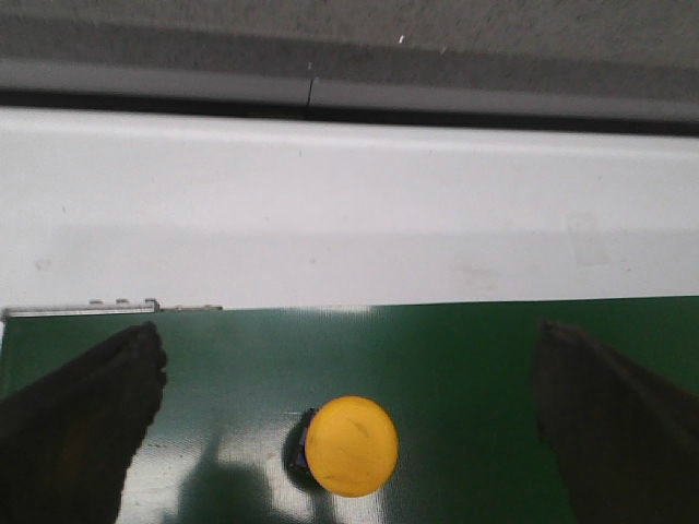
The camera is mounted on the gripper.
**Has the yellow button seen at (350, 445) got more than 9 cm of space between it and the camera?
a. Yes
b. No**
a.

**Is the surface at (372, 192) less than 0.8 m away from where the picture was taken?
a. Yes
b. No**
a.

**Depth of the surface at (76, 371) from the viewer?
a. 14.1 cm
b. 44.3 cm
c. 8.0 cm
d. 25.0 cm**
c.

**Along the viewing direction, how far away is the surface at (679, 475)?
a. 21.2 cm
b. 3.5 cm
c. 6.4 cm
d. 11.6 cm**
c.

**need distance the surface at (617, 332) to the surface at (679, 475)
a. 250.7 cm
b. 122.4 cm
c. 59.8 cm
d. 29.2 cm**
d.

